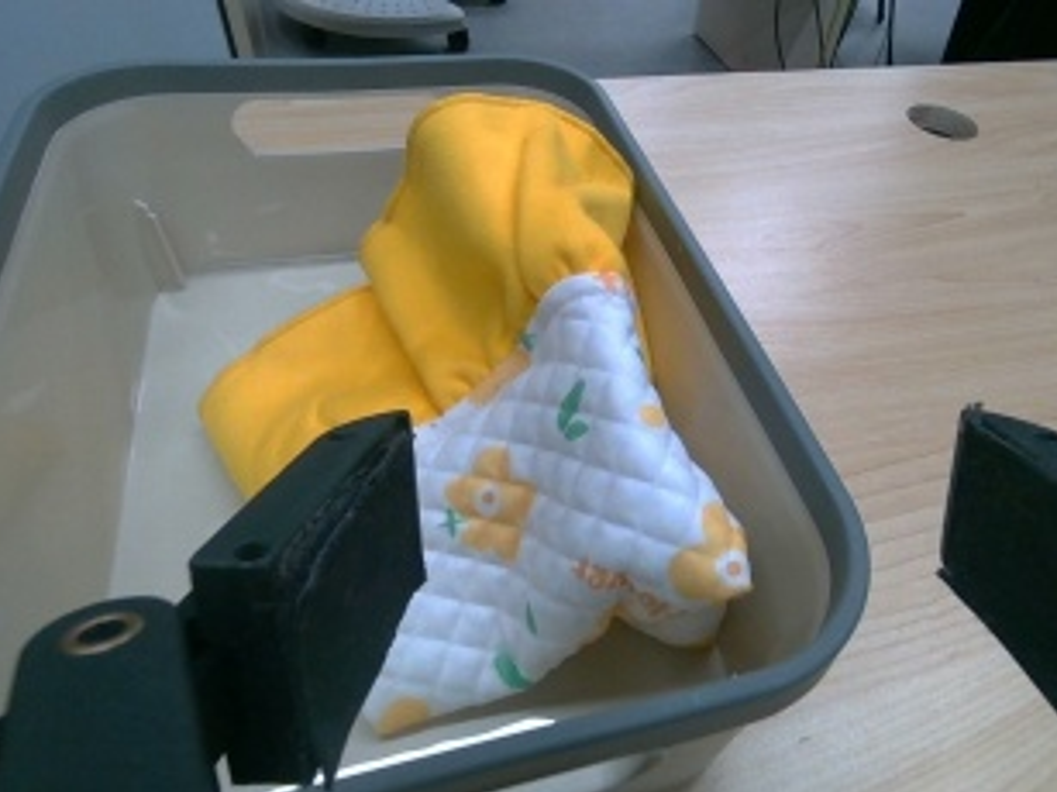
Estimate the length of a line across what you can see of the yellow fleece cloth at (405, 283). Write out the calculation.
Actual size ~ 15.9 cm
Edge pixels: (212, 436), (596, 134)
Size in pixels = sqrt((596 - 212)**2 + (436 - 134)**2) = 489 px
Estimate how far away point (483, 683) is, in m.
0.201
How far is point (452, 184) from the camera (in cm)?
21.7
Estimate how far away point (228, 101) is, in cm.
27.9
